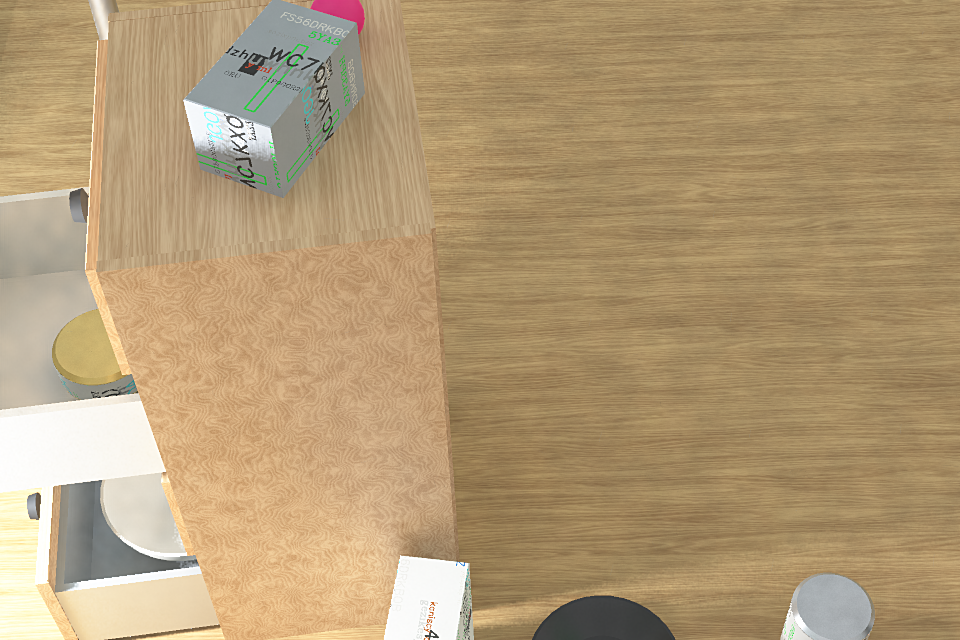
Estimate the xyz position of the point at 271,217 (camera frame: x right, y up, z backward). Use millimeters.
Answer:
(-146, 72, -1009)

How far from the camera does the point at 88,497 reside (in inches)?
58.02

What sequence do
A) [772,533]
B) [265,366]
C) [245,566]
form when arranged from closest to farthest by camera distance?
[265,366] < [245,566] < [772,533]

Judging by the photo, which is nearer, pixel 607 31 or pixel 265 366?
pixel 265 366

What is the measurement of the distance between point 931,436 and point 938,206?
34.6 cm

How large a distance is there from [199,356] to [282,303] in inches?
3.28

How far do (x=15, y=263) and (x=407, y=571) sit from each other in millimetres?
457

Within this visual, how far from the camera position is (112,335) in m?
1.056

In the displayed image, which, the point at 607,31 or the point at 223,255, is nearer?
the point at 223,255

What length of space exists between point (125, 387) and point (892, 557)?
0.771m

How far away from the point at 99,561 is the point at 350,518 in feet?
1.114

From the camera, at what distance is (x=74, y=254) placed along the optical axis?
1325 mm

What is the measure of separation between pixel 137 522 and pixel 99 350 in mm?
291

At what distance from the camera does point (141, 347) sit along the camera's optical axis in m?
1.046

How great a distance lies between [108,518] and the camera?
1416mm

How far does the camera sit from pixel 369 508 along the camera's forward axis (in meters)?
1.252

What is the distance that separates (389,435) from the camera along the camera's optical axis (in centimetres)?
117.2

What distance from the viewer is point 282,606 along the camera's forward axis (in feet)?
4.472

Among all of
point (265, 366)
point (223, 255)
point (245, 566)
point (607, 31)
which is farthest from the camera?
point (607, 31)

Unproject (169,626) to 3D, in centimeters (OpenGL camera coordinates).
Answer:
(-30.1, -29.8, -139.9)

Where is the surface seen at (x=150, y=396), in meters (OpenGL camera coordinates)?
(-0.250, -0.058, -1.092)

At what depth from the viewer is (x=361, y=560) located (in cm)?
131.8
